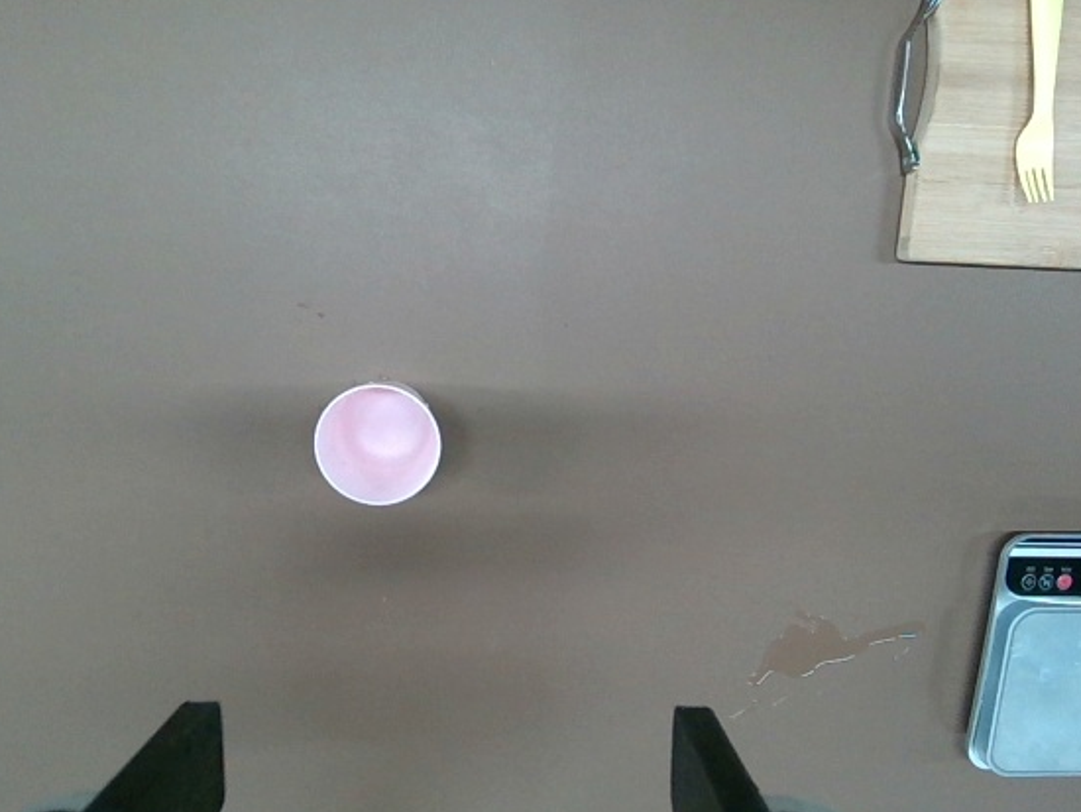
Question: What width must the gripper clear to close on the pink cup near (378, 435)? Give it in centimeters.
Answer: roughly 8.3cm

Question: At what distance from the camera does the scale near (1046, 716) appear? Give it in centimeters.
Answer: roughly 59.4cm

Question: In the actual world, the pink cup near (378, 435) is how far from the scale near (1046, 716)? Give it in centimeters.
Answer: roughly 56.5cm

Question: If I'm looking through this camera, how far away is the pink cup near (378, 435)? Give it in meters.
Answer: roughly 0.546m

